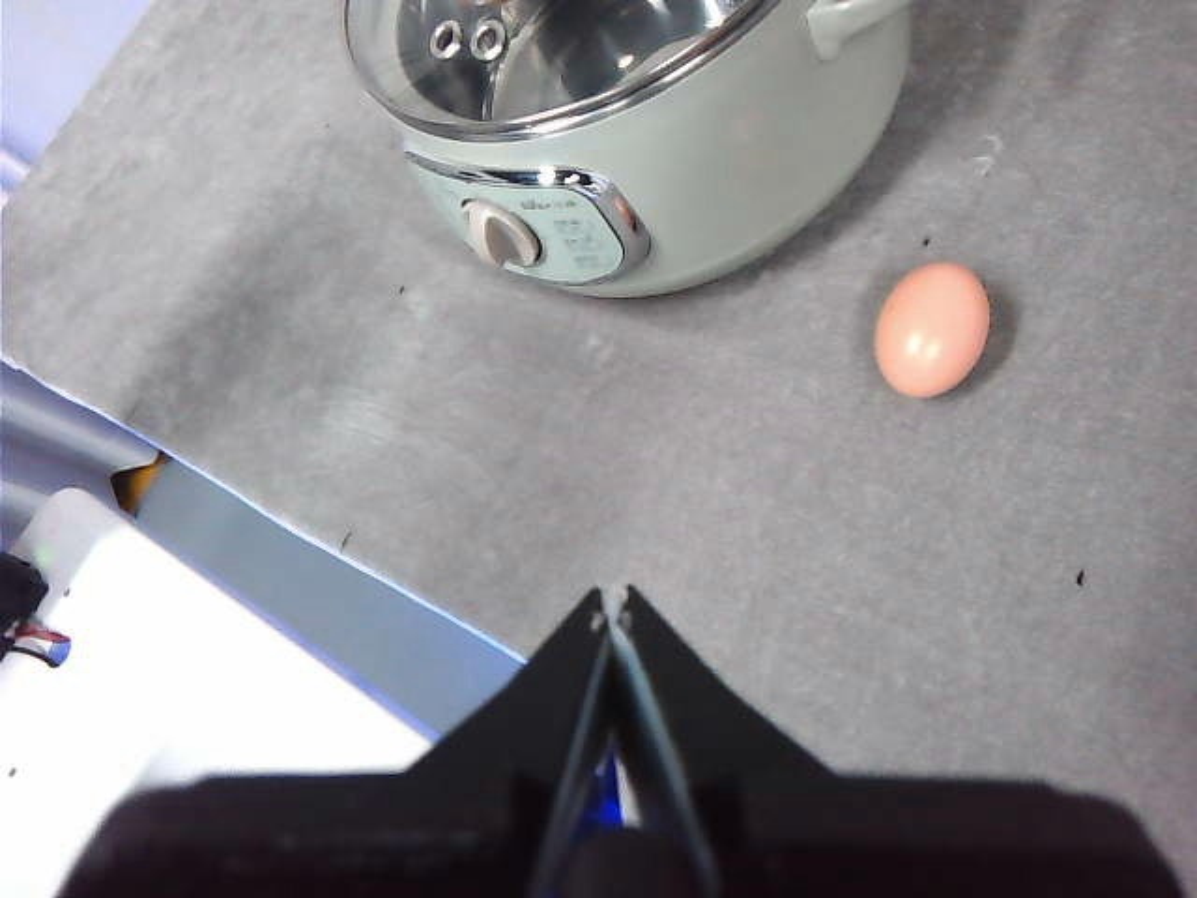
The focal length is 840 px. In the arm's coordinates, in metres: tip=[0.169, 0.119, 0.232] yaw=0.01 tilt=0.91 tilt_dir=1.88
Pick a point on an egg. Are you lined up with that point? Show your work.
Egg: at (934, 330)
Where the gripper would land if lowered straight down: (814, 773)
Gap right in the picture ≈ 0.070 m
Gap up in the picture ≈ 0.158 m
Picture right, in the arm's axes = (cos(yaw), sin(yaw)) = (cos(0.01), sin(0.01)) = (1.000, 0.010)
Picture up, in the arm's axes = (-sin(yaw), cos(yaw)) = (-0.010, 1.000)
Move = gap right × picture right + gap up × picture up = 0.070 × (1.000, 0.010) + 0.158 × (-0.010, 1.000) = (0.068, 0.159) m
Goal = tip + move = (0.169, 0.119) + (0.068, 0.159) = (0.237, 0.278) m
Distance to move = √(0.068² + 0.159²) = 0.173 m
Lined up (within 0.02 m)? 0.173 ≥ 0.02, so no
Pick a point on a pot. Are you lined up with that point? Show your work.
Pot: at (711, 169)
Where the gripper would land if lowered straight down: (814, 773)
Gap right in the picture ≈ -0.004 m
Gap up in the picture ≈ 0.218 m
Picture right, in the arm's axes = (cos(yaw), sin(yaw)) = (cos(0.01), sin(0.01)) = (1.000, 0.010)
Picture up, in the arm's axes = (-sin(yaw), cos(yaw)) = (-0.010, 1.000)
Move = gap right × picture right + gap up × picture up = -0.004 × (1.000, 0.010) + 0.218 × (-0.010, 1.000) = (-0.006, 0.218) m
Goal = tip + move = (0.169, 0.119) + (-0.006, 0.218) = (0.163, 0.337) m
Distance to move = √((-0.006)² + 0.218²) = 0.218 m
Lined up (within 0.02 m)? 0.218 ≥ 0.02, so no
